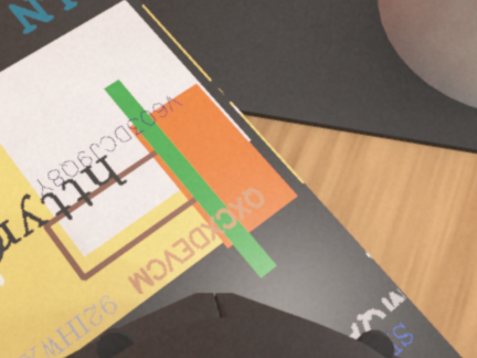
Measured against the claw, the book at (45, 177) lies left.
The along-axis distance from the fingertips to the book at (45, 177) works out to 2.4 cm.
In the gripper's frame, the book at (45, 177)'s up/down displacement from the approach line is 2.6 cm up.
